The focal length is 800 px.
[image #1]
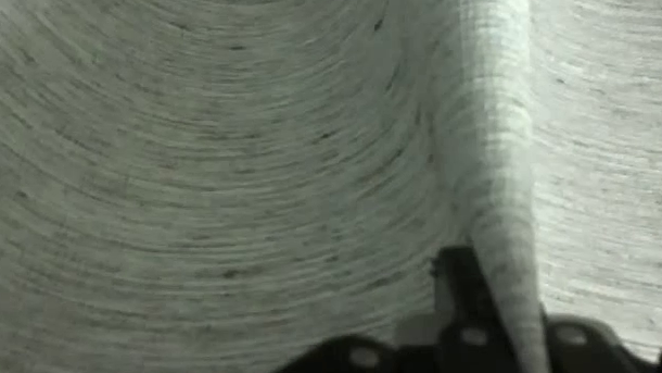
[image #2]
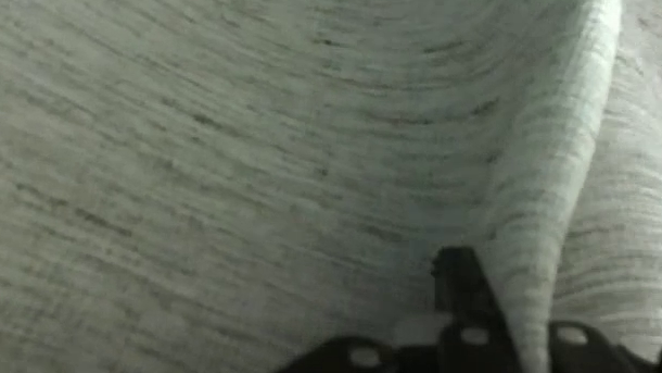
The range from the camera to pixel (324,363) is 5 inches.
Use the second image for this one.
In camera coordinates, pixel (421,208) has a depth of 7 inches.
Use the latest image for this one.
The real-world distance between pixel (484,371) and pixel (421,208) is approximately 3 inches.
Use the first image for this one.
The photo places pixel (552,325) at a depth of 5 inches.
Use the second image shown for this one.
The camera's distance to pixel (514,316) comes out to 5 inches.
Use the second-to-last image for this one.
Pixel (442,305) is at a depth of 6 inches.
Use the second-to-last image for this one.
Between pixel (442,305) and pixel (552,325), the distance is 1 inch.
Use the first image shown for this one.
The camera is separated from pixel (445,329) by 5 inches.
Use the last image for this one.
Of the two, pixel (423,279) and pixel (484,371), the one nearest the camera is pixel (484,371).
